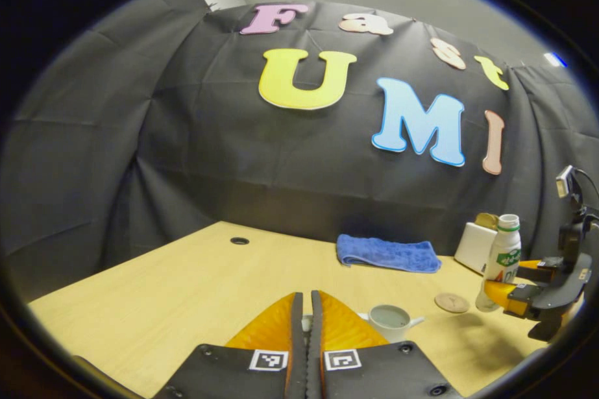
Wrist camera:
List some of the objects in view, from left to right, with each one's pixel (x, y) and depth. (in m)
1. yellow letter: [276, 85], 0.635 m
2. white cup: [392, 322], 0.207 m
3. blue letter: [402, 106], 0.615 m
4. blue towel: [420, 257], 0.562 m
5. round wooden coaster: [451, 302], 0.313 m

